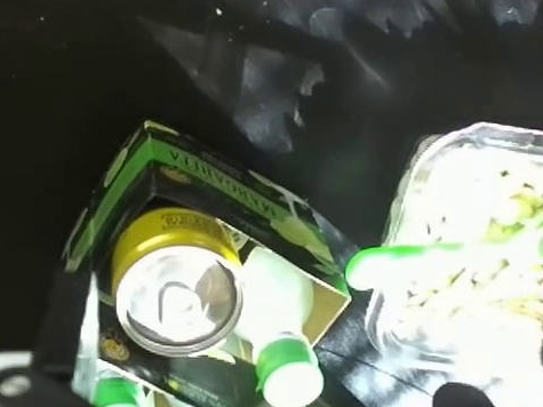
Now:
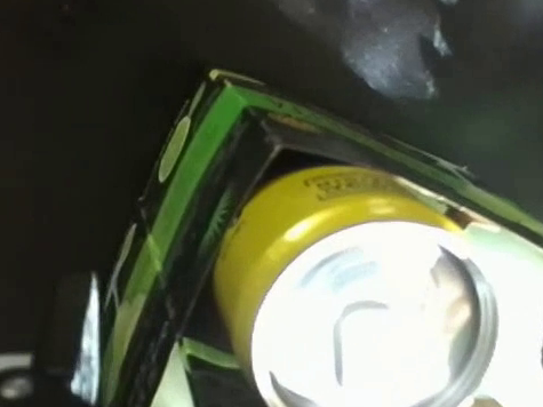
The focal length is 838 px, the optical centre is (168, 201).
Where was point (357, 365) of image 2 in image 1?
[168, 313]
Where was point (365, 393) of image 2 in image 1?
[172, 327]
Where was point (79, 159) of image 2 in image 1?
[58, 162]
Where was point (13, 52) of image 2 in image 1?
[23, 92]
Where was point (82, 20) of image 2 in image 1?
[69, 77]
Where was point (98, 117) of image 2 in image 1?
[73, 138]
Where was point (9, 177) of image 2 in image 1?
[12, 168]
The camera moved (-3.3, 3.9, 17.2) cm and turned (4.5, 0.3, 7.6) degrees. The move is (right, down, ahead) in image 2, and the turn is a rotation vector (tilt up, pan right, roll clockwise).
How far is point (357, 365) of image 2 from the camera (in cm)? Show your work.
Same point in image 1: (168, 313)
Lens distortion: small
Without the rotation = (168, 313) rotated by (-4.5, -0.3, -7.6) degrees = (183, 380)
Shift in x = 183 − 357 = -174 px
Pixels from centre = 183 − 168 = 15 px
Depth = (focal length × move right − pixels from centre × move ahead) / shift = (838 × (-3.3) − 15 × 17.2) / (-174) = (-2765.4 − 258) / (-174) = -3023.4 / (-174) = 17.4 cm
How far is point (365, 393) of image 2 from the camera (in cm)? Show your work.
Same point in image 1: (172, 327)
Lens distortion: small
Without the rotation = (172, 327) rotated by (-4.5, -0.3, -7.6) degrees = (189, 394)
Shift in x = 189 − 365 = -176 px
Pixels from centre = 189 − 168 = 21 px
Depth = (focal length × move right − pixels from centre × move ahead) / shift = (838 × (-3.3) − 21 × 17.2) / (-176) = (-2765.4 − 361.2) / (-176) = -3126.6 / (-176) = 17.8 cm
